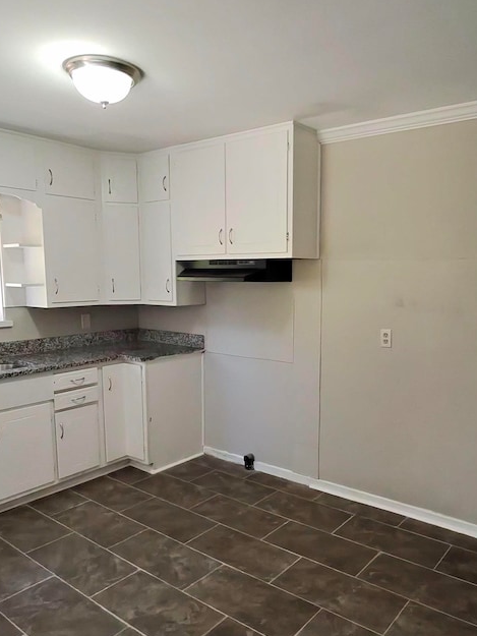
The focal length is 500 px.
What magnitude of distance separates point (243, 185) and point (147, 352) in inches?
60.7

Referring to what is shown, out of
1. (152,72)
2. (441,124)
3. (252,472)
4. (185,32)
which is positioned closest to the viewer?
(185,32)

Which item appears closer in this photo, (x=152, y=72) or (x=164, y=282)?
(x=152, y=72)

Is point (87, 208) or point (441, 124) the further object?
point (87, 208)

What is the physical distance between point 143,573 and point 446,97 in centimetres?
304

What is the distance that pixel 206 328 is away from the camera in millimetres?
4328

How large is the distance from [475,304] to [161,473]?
2668 mm

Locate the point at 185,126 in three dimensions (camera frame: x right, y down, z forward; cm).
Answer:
(-34, -125, 339)

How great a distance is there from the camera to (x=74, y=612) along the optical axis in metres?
2.38

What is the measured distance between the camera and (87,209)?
4.04m

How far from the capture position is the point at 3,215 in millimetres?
3865

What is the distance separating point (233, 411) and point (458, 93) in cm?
276

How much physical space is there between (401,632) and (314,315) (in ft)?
6.60

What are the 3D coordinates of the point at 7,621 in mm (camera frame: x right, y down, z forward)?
(-1070, 1409, 2331)

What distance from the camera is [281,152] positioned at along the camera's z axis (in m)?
3.29

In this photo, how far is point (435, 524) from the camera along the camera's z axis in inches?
121

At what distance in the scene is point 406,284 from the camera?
3.12 m

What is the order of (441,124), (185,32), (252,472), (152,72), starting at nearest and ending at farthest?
(185,32) → (152,72) → (441,124) → (252,472)

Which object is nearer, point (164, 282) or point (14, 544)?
point (14, 544)

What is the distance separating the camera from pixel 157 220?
4.16 metres

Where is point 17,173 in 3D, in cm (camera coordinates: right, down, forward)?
(-152, -99, 360)

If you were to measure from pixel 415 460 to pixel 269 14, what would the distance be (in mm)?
2594

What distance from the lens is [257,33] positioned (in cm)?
204
